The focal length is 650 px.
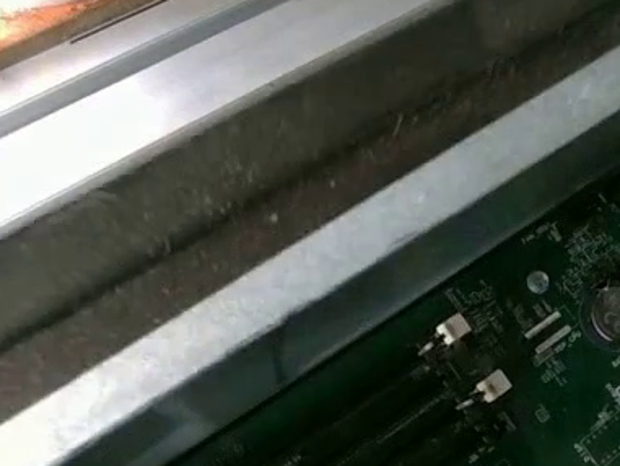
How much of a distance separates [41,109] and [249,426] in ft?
0.476

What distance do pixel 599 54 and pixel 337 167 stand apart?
3.1 cm

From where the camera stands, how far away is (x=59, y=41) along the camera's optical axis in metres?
0.261

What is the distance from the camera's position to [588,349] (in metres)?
0.205

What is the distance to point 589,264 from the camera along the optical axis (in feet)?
0.708

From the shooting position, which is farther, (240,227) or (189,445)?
(189,445)

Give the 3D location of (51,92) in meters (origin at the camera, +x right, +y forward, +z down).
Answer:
(-0.097, 0.256, -0.053)

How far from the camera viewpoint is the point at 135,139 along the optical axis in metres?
0.251

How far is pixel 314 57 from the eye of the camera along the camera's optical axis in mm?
265

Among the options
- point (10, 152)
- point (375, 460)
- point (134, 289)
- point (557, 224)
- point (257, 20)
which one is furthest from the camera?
point (257, 20)

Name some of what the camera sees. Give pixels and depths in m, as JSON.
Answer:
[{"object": "case wall", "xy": [342, 237], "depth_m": 0.058}]

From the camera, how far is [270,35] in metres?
0.269

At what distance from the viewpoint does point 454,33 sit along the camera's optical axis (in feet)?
0.209

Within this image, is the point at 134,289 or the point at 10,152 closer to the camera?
the point at 134,289

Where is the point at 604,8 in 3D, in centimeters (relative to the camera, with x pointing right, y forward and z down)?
(3.2, 6.7, -2.4)

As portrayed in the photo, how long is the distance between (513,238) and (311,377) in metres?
0.082

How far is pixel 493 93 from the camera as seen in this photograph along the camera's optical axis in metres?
0.063

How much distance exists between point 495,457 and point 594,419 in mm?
36
